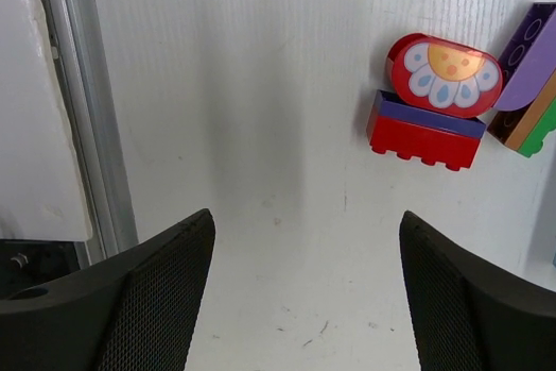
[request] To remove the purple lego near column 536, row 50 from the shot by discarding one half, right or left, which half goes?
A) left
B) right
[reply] B
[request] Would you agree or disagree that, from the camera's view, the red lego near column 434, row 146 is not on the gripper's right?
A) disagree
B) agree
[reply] A
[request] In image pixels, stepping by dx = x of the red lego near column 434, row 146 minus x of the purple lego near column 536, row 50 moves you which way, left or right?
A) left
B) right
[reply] A
